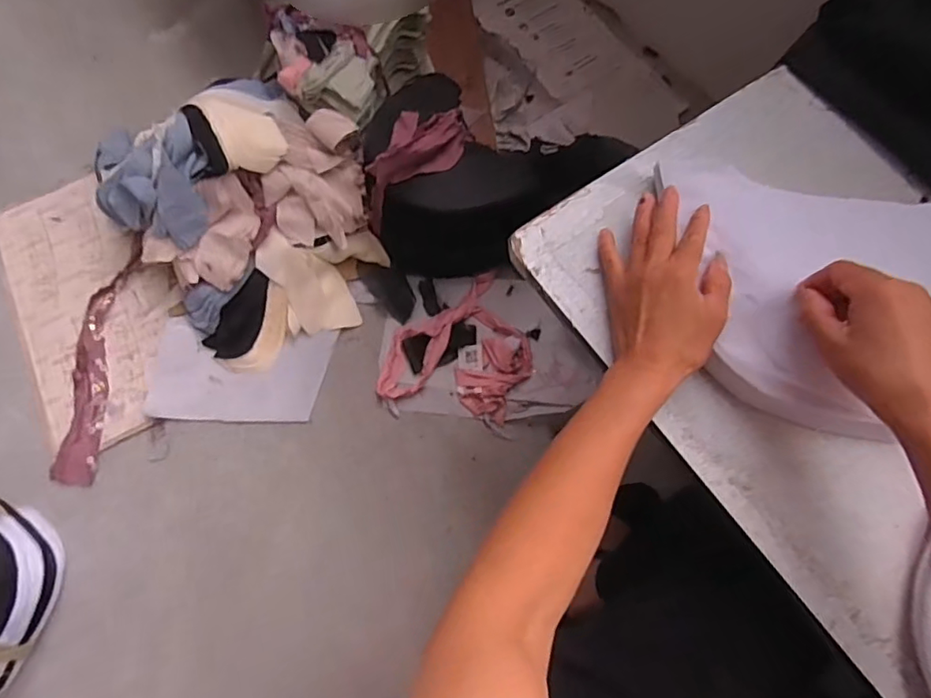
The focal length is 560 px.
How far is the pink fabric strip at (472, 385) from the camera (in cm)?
89.9
